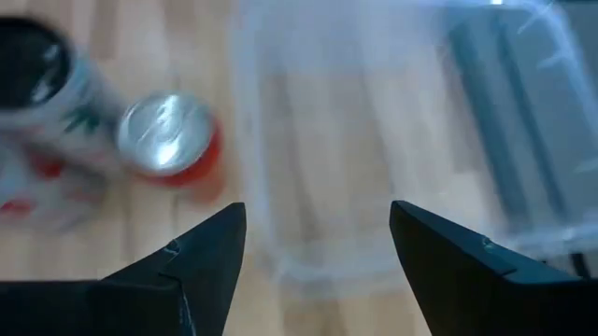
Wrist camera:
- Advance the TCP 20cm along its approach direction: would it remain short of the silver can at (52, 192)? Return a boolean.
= False
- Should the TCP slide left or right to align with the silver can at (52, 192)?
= left
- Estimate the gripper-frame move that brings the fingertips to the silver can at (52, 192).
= Left: 17.8cm; down: 3.3cm; forward: 9.0cm
